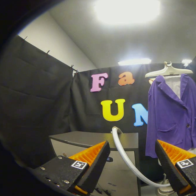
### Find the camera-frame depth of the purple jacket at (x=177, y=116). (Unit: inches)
15.4 inches

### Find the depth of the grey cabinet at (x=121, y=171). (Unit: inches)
11.4 inches

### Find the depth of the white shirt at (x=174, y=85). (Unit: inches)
18.3 inches

